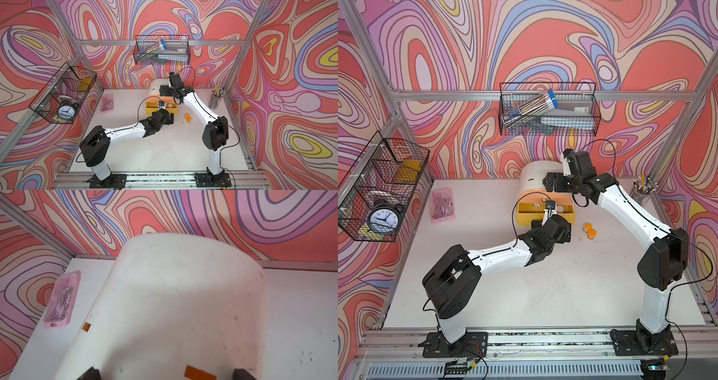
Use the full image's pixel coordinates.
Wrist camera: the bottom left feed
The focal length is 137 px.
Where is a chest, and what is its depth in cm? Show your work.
Position in the image: (181, 304)
Edge pixels: (94, 303), (259, 376)
Span in pixels = √((259 − 94)² + (376 − 303)²) = 180 px
Physical span ≈ 15.5 cm
Depth = focal length × physical span ÷ span in pixels = 137 × 15.5 ÷ 180 = 11.8 cm
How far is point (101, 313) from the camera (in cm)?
12.1
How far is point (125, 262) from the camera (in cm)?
14.2
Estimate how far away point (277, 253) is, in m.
0.349
